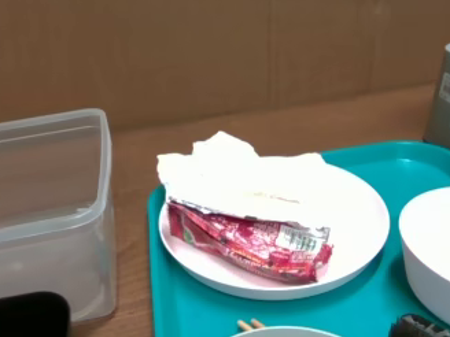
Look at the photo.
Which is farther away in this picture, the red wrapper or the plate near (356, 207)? The plate.
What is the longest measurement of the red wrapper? Approximately 122 mm.
